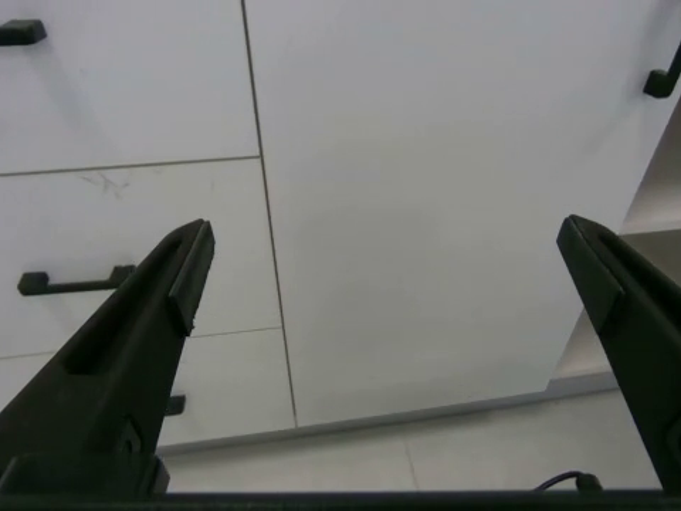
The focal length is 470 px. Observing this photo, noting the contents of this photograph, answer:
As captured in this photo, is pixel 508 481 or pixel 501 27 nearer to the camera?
pixel 501 27

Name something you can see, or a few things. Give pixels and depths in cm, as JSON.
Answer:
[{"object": "drawers", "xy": [90, 243], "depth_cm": 44.2}]

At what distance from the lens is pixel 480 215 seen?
0.479 metres

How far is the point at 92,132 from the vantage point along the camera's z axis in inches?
15.03

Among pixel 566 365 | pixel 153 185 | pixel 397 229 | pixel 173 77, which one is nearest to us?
pixel 173 77

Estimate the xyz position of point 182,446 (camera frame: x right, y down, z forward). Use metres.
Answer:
(-0.240, 0.291, 0.712)

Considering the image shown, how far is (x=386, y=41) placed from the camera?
36.6cm

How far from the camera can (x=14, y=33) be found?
317 mm

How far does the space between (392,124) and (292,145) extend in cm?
8.8

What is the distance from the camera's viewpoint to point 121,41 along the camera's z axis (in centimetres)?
34.4

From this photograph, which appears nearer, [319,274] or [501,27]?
[501,27]

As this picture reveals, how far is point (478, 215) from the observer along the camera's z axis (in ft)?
1.571

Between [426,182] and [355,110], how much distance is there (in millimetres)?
101

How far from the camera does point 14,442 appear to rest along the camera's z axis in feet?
0.223

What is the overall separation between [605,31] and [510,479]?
0.627 m

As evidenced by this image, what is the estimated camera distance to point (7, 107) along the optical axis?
14.34 inches

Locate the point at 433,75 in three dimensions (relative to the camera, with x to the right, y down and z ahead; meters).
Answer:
(0.077, -0.149, 0.386)

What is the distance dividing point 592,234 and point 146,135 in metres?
0.363
